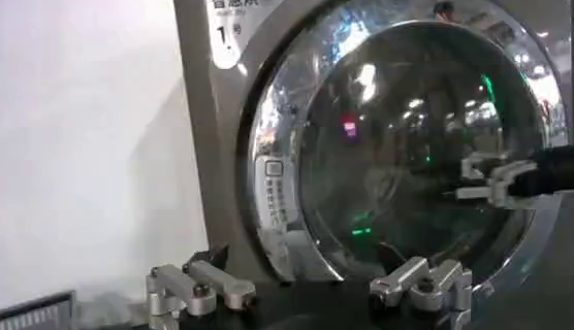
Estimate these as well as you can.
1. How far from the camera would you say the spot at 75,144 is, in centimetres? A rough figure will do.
about 117 centimetres
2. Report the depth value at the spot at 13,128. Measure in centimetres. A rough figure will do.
about 113 centimetres
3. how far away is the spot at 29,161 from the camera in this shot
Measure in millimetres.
about 1149 millimetres
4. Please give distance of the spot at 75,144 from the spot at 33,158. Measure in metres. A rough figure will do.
about 0.14 metres
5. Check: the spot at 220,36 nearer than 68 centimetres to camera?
yes
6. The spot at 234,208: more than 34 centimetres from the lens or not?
yes
